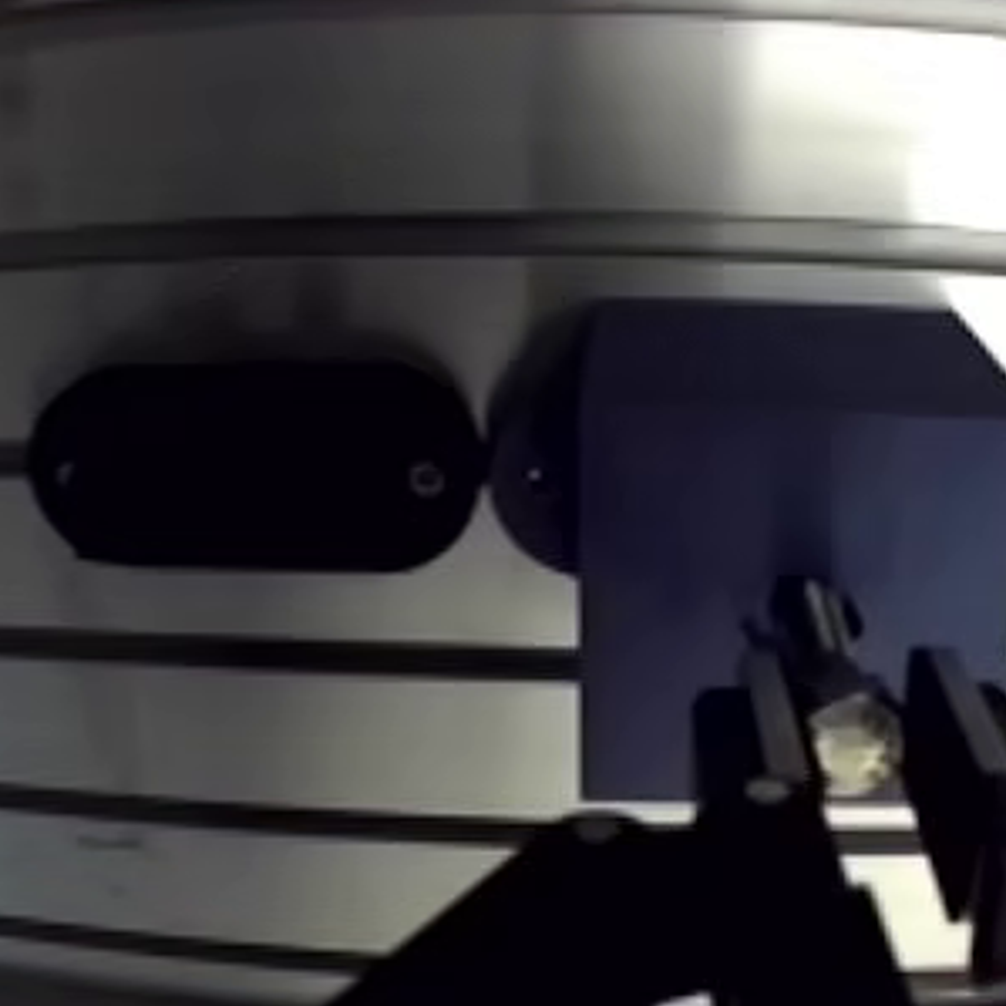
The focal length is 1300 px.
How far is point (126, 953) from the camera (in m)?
0.351
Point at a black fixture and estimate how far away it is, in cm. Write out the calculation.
Location: (254, 469)
Opposite edges: (255, 361), (255, 570)
Size in pixels = 570 - 361 = 209 px
Actual size ≈ 4.5 cm
Depth = focal length × actual size / size in pixels = 1300 × 4.5 / 209 = 28.0 cm
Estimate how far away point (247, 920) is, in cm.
33.9
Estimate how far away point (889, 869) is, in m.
0.325
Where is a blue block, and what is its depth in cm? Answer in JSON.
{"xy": [802, 519], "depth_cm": 20.5}
